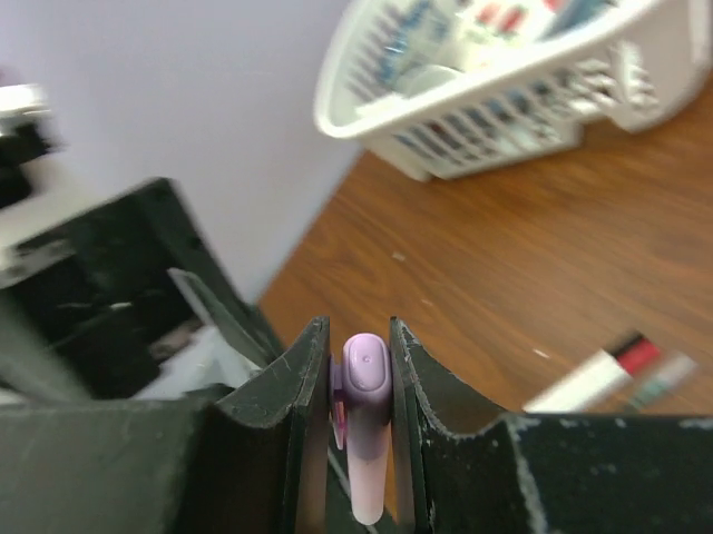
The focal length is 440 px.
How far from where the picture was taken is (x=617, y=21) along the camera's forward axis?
0.31 metres

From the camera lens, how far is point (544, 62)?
0.35 meters

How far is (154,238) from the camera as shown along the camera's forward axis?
0.24 m

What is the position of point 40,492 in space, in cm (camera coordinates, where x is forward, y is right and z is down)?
(3.1, -2.3, 1.5)

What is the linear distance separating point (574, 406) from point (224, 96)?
0.59m

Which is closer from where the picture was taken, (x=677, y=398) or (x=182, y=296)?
(x=182, y=296)

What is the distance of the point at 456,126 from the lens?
1.498 feet

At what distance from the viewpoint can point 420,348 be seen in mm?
109

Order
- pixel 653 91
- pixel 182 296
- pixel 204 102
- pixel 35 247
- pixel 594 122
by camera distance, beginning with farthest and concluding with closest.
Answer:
pixel 204 102
pixel 594 122
pixel 653 91
pixel 182 296
pixel 35 247

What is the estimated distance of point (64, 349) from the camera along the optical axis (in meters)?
0.22

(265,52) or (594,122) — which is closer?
(594,122)

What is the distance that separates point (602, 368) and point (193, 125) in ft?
1.95

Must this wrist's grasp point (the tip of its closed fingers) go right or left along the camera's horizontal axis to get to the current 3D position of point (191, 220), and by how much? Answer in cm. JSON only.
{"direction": "left", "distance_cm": 9.5}

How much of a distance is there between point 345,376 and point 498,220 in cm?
41.3

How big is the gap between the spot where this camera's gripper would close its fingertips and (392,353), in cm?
3.7

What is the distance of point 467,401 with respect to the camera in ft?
0.26

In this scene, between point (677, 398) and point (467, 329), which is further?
point (467, 329)

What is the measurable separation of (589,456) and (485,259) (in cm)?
46.9

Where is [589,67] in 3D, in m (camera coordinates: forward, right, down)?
(0.367, 0.190, -0.175)

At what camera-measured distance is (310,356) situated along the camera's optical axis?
10.4 cm

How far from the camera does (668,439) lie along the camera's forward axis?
0.03 m

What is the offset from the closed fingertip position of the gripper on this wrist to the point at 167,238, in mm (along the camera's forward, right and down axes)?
(84, -104, -37)

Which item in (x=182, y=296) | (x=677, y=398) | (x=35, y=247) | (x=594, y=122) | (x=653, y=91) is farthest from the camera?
(x=594, y=122)

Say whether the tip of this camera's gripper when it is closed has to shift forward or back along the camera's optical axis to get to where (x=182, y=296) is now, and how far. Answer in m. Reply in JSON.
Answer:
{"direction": "forward", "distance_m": 0.106}

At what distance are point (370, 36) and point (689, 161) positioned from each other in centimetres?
42.6

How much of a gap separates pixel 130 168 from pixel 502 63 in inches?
20.07

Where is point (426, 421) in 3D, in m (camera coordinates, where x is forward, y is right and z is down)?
(0.067, 0.009, 0.022)
